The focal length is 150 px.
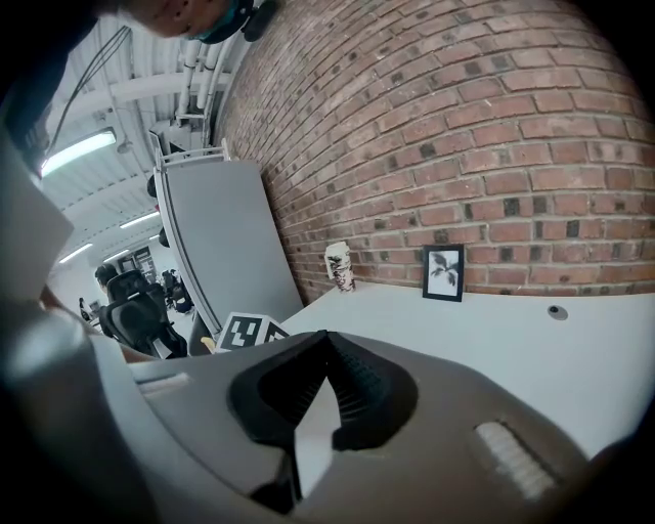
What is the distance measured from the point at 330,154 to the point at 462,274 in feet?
1.89

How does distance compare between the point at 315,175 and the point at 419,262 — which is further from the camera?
the point at 315,175

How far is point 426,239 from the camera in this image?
0.40 meters

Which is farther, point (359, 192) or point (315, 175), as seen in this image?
point (315, 175)

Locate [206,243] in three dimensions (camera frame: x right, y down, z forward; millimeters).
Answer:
(-558, -76, 613)

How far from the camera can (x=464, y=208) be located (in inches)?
11.81

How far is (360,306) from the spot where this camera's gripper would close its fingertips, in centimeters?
40.2

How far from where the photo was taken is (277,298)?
0.88m

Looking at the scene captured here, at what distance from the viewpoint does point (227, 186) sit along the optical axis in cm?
66.5

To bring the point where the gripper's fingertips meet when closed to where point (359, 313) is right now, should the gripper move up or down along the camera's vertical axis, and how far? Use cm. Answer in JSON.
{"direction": "down", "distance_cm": 11.0}

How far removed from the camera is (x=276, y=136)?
2.164 feet

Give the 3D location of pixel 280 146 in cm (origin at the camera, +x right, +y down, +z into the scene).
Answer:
(-23.0, -57.2, 66.8)

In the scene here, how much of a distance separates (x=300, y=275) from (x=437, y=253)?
809 mm

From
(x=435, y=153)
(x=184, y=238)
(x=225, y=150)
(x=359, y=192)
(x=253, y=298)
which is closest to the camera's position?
(x=435, y=153)

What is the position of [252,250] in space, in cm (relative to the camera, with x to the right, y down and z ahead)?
(-39.0, -4.8, 77.0)

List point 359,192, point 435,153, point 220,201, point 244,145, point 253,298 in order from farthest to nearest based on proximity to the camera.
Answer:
point 244,145 > point 253,298 > point 220,201 > point 359,192 > point 435,153

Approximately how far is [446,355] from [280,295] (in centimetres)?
83.3

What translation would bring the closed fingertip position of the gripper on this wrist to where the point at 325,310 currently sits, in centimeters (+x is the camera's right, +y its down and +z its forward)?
(0.6, 12.2, 40.6)

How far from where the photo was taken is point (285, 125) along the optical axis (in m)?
0.59

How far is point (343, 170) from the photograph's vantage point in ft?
1.64

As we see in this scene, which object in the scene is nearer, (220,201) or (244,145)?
(220,201)

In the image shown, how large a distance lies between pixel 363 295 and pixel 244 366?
1.692ft

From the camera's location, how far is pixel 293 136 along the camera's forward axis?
587 millimetres

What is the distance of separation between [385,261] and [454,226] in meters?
0.25

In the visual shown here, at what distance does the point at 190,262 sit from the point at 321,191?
2.168ft

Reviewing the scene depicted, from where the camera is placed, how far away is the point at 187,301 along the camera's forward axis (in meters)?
2.95

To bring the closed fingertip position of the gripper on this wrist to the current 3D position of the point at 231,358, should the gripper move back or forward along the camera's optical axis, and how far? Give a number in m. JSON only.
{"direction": "back", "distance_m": 0.046}
